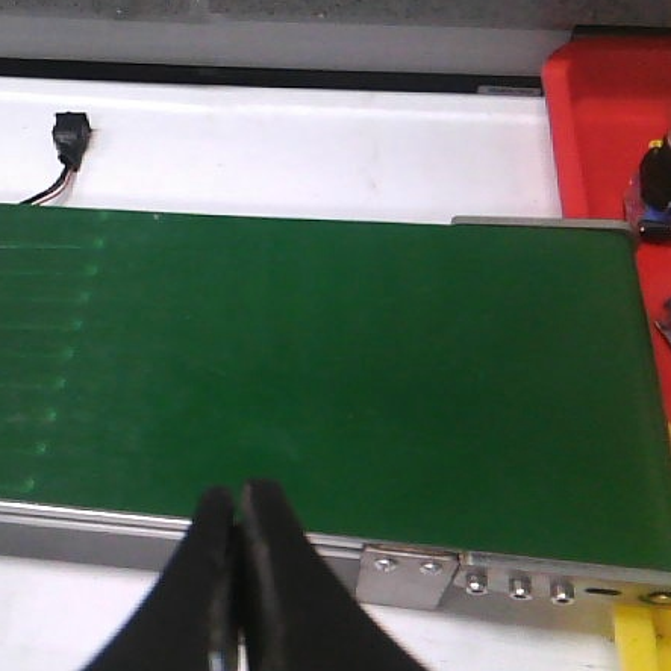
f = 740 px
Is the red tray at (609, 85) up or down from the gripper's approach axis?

up

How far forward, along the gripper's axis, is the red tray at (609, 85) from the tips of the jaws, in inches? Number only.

15.2

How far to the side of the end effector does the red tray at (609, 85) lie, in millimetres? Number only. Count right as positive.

223

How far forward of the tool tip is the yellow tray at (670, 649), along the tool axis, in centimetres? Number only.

14.0

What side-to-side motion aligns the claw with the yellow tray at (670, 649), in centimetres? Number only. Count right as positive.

17.0

